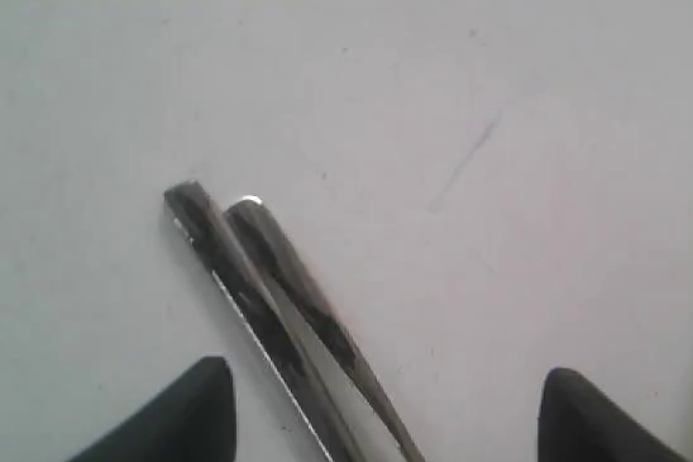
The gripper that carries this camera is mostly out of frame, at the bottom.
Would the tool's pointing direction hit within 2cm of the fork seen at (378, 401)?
no

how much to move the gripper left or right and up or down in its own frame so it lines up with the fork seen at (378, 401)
0.9cm left, 3.0cm down.

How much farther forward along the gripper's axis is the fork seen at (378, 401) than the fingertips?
About 6.6cm.

